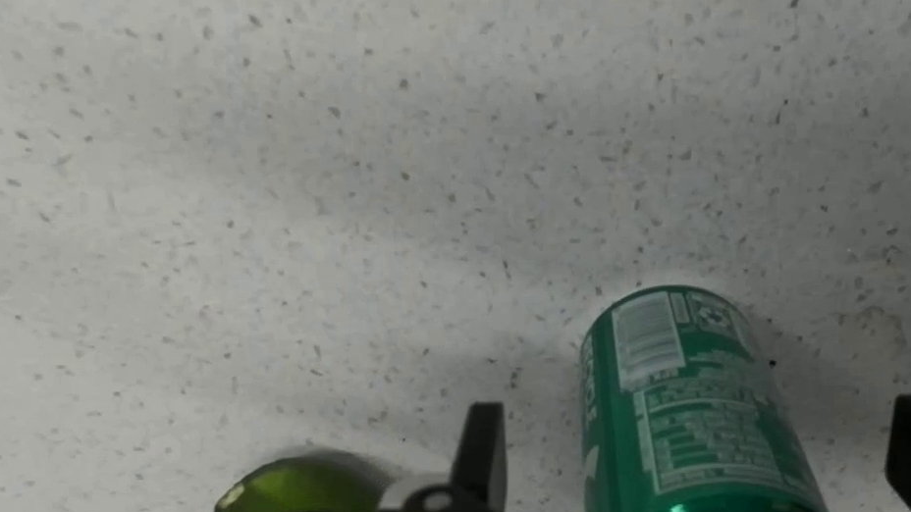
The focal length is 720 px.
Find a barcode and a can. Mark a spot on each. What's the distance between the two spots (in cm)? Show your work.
Barcode: at (649, 344), depth ~ 19.7 cm
Can: at (706, 508), depth ~ 14.7 cm
Offset in the image plane ~ 3.4 cm
Depth offset = 19.7 - 14.7 = 5.0 cm
Distance = sqrt(offset in the image plane**2 + depth offset**2) = sqrt(3.4**2 + 5.0**2) = 6.0 cm
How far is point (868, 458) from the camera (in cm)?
26.4
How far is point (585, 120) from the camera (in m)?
0.196
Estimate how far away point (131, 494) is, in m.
0.272
